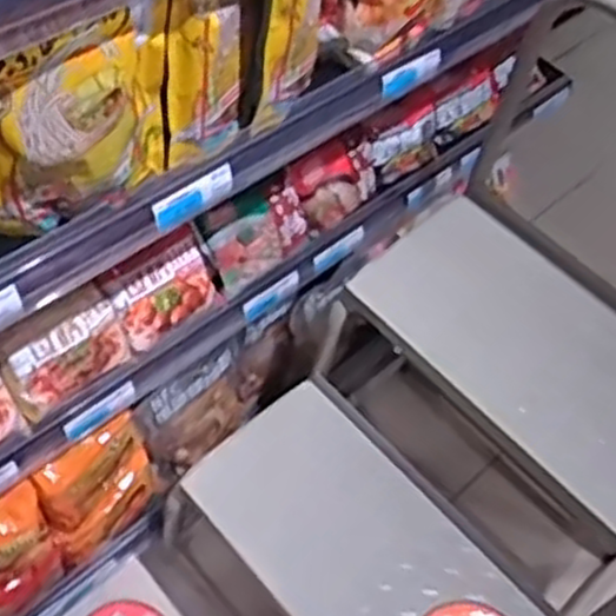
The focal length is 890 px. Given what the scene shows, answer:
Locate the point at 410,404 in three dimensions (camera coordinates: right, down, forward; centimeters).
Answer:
(18.9, 17.7, 171.1)

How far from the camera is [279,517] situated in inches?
49.07

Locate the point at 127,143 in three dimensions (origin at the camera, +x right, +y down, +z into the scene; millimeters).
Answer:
(-159, -146, 767)

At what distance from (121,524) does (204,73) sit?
0.799 m

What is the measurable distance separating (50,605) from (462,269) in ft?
2.512

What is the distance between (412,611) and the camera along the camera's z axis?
1.206m

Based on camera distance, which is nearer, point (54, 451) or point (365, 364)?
point (54, 451)

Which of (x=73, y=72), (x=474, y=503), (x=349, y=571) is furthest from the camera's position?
(x=474, y=503)

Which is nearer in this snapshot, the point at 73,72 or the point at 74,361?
the point at 73,72

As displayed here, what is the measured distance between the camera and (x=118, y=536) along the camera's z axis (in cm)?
136.8

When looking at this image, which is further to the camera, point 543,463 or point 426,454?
point 426,454

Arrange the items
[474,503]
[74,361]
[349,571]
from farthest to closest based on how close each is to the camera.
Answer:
[474,503]
[349,571]
[74,361]

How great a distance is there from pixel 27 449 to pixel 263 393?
545mm

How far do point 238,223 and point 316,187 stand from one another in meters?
0.134

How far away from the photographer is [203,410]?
131.4cm

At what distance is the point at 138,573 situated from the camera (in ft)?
4.864

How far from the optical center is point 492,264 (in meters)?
1.251

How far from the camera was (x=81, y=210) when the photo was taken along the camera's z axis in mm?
798

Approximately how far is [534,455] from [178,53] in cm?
65.1

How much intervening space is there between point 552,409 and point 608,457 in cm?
8.1

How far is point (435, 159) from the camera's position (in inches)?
53.96

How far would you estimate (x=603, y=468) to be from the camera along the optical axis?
109.6 cm

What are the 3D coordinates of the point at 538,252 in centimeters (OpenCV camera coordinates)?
(31.7, -7.8, 125.1)
